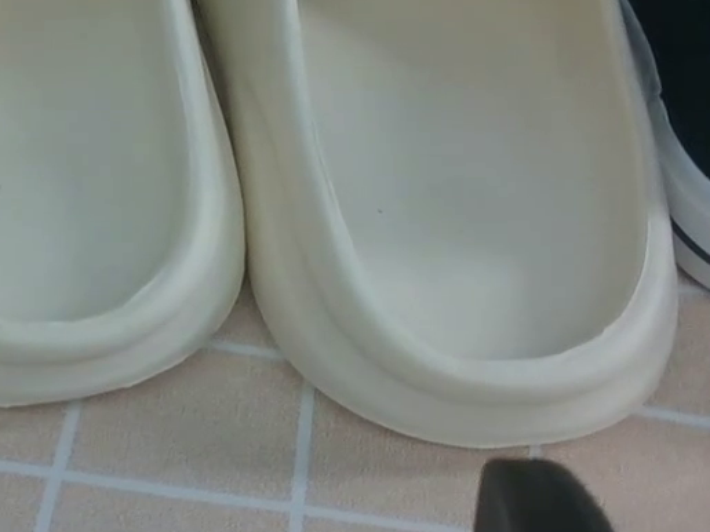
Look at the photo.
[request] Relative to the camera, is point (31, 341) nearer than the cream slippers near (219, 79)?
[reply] Yes.
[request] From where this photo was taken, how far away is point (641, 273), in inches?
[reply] The camera is 12 inches from point (641, 273).
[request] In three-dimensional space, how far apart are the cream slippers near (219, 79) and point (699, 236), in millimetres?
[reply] approx 130 millimetres
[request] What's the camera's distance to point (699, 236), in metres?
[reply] Depth: 0.34 metres.
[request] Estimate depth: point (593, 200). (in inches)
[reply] I'd estimate 13 inches.
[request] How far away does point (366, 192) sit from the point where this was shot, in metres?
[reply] It's 0.33 metres away.
